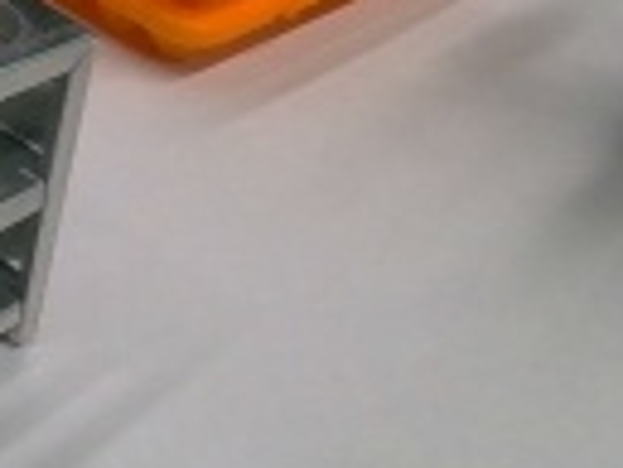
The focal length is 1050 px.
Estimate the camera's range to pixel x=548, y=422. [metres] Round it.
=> 0.26
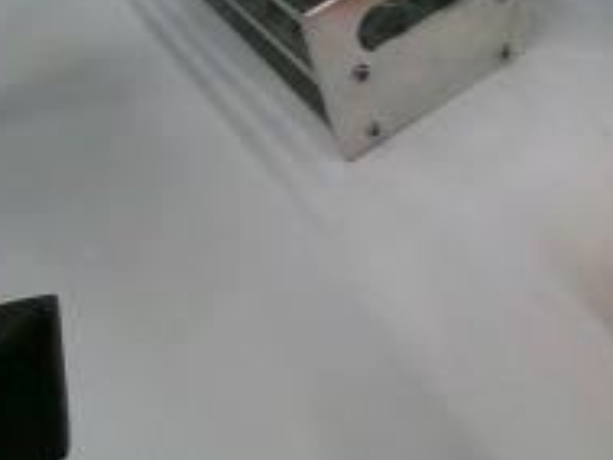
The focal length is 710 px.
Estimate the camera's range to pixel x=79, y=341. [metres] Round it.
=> 0.29
